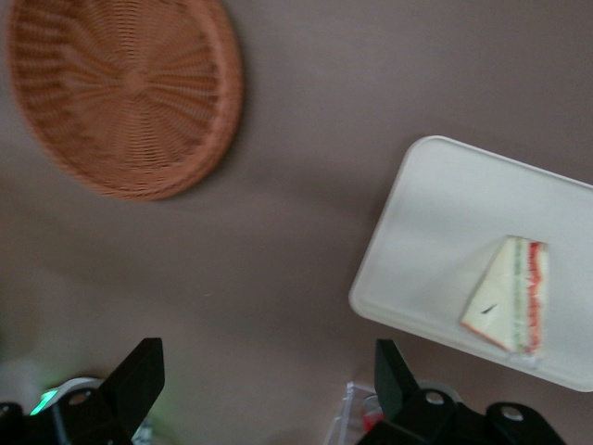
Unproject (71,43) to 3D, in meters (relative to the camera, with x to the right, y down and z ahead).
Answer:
(-0.289, -0.234, 0.454)

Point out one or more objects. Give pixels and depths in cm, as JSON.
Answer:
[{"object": "cream tray", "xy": [435, 232], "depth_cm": 46.9}, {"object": "round reddish-brown wicker basket", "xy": [125, 94], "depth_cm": 46.4}, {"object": "sandwich", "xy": [511, 295], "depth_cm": 48.0}]

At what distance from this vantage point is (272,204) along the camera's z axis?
1.617ft

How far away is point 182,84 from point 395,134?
27.1cm

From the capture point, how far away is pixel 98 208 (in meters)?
0.540

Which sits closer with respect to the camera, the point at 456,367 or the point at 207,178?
the point at 207,178

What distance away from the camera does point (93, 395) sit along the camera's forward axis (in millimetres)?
106

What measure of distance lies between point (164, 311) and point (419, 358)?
0.406 m

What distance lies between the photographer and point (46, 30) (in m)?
0.441

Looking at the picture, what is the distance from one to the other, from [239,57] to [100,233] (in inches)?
13.39

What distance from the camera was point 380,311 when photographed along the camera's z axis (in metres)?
0.518

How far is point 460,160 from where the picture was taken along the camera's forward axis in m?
0.435

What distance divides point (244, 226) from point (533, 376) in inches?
18.44

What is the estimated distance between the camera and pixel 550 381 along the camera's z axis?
0.511 metres

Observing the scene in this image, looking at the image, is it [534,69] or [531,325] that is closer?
[534,69]

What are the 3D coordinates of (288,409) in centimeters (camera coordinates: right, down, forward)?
(-1.8, 30.9, 60.9)

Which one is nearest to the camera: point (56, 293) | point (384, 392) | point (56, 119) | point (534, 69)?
point (384, 392)

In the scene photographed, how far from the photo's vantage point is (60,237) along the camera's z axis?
1.867 feet
